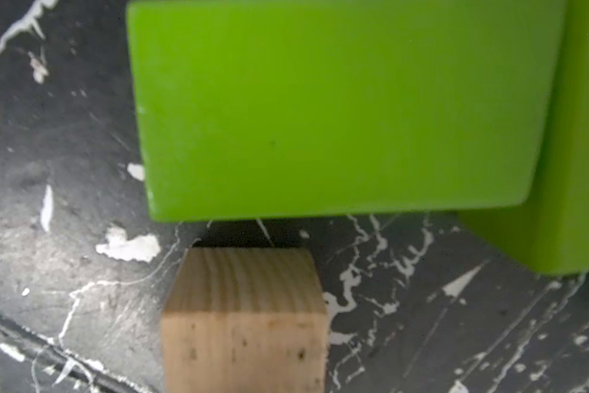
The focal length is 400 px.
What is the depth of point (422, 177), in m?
0.062
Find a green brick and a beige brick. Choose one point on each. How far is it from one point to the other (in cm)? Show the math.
Green brick: at (338, 102), depth: about 5.8 cm
Beige brick: at (245, 366), depth: about 7.0 cm
Offset in the image plane: about 4.2 cm
Depth offset = 7.0 - 5.8 = 1.2 cm
Distance = sqrt(offset in the image plane^2 + depth offset^2) = sqrt(4.2^2 + 1.2^2) = 4.4 cm
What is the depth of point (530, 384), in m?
0.113
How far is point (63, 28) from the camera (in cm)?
8.0
